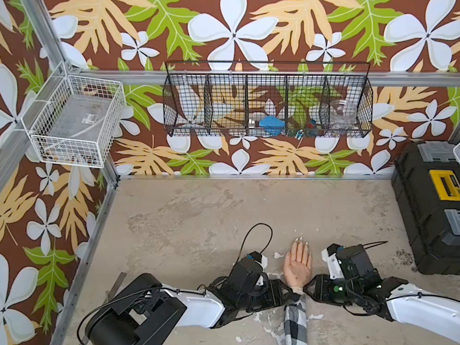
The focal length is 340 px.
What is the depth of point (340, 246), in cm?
85.3
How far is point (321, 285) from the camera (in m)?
0.79
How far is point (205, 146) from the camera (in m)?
1.17
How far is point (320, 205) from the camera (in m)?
1.16
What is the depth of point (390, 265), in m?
1.00
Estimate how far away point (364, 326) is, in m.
0.90
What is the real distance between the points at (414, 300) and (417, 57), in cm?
68.6
